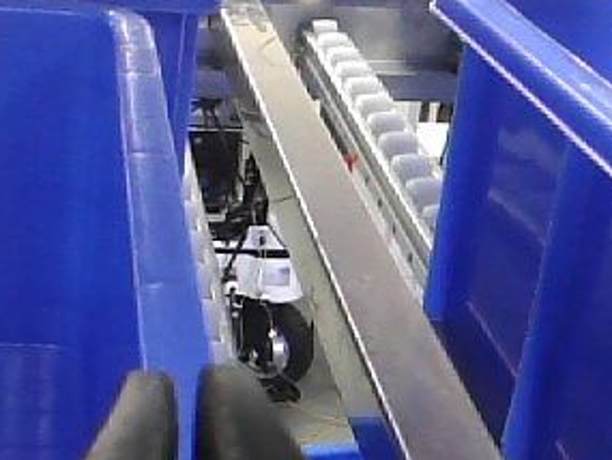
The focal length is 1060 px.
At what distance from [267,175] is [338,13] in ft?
1.307

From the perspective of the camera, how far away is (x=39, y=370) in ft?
1.450

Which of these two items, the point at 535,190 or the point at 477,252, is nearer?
the point at 535,190

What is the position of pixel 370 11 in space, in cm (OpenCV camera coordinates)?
(6.3, -21.4, 104.1)

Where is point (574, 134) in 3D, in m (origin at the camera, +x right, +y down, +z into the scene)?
(0.083, -0.030, 0.343)

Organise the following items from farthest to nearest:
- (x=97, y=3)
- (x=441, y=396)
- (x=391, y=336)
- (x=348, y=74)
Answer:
1. (x=348, y=74)
2. (x=391, y=336)
3. (x=441, y=396)
4. (x=97, y=3)

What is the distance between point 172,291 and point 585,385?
0.653ft

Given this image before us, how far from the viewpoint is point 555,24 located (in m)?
0.480

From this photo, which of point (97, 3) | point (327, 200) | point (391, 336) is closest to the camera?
point (97, 3)

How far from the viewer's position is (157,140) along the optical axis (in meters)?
0.306

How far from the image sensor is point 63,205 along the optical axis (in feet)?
1.405

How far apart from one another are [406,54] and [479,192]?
61.6 centimetres

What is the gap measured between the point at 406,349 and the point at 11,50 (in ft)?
0.683

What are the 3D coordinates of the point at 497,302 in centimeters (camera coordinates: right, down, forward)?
(7.9, 3.0, 46.0)

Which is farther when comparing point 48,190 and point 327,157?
point 327,157

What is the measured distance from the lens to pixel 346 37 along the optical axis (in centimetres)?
103.3

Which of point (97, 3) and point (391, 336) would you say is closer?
point (97, 3)

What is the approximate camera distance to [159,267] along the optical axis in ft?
0.800

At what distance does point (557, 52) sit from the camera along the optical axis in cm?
38.5

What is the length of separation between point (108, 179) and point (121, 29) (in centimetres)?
6.6

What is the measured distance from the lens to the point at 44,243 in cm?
43.6

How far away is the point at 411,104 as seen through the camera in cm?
103.8

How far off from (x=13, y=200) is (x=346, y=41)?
58.8 cm
